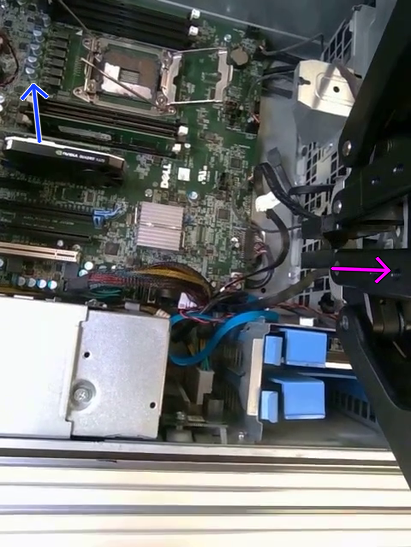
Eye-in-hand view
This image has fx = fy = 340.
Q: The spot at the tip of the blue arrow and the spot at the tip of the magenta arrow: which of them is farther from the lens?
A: the spot at the tip of the blue arrow
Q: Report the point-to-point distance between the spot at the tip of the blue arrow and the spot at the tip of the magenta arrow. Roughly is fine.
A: 37cm
